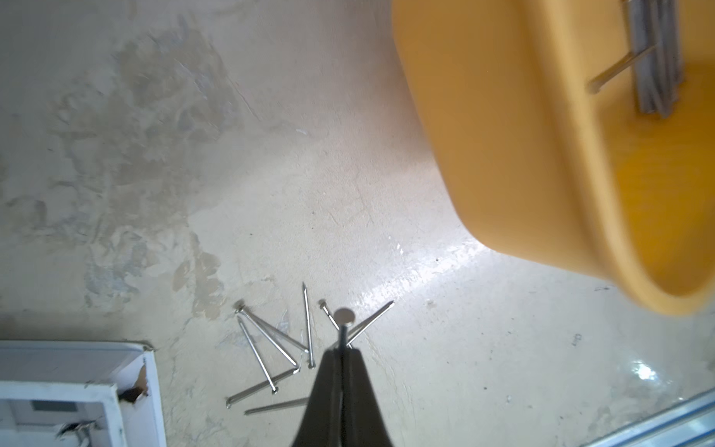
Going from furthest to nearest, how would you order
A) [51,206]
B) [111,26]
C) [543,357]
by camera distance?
[543,357]
[51,206]
[111,26]

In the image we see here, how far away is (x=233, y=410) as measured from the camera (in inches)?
9.66

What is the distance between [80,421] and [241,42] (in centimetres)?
29.2

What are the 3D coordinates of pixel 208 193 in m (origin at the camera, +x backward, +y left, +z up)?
(-0.201, 0.118, 0.023)

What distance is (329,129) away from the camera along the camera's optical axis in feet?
0.639

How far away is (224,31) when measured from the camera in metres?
0.176

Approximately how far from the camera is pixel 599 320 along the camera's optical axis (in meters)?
0.242

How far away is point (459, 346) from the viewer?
0.792 ft

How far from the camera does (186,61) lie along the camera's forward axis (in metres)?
0.179

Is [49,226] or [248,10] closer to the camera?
[248,10]

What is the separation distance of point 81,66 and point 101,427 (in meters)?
0.254

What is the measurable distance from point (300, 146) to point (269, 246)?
0.080 metres

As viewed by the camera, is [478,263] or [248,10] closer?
[248,10]

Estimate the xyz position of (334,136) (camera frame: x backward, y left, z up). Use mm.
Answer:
(-196, 19, 63)

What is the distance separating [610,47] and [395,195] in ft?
0.594

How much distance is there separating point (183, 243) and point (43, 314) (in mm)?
142

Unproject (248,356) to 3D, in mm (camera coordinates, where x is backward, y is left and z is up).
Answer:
(-234, 99, -111)

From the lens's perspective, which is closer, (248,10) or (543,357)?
(248,10)

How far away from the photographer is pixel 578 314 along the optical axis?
0.240 m

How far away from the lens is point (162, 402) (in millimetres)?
239

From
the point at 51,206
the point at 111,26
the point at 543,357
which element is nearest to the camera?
the point at 111,26

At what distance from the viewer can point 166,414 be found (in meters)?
0.242

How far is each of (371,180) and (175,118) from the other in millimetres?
154
